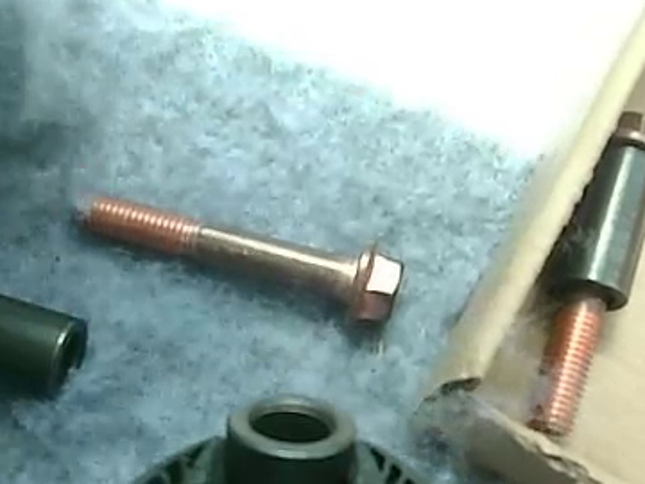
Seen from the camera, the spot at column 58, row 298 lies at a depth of 180 millimeters.
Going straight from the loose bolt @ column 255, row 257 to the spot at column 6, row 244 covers 57 millimeters.
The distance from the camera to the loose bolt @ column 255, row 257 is 180 millimeters.
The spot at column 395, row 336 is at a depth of 183 millimeters.
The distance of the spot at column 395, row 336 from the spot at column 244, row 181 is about 51 millimeters.
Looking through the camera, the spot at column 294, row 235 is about 190 millimeters away.
